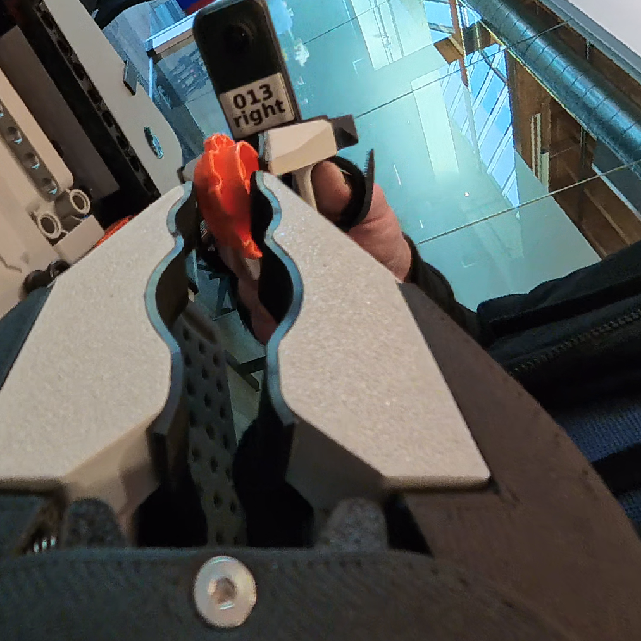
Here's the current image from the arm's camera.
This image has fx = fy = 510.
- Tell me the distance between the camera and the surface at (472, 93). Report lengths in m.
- 3.43 m
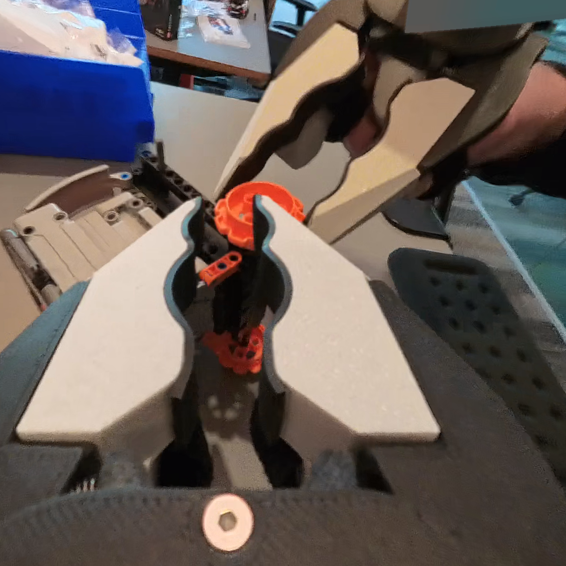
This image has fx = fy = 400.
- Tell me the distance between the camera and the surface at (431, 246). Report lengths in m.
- 0.44 m
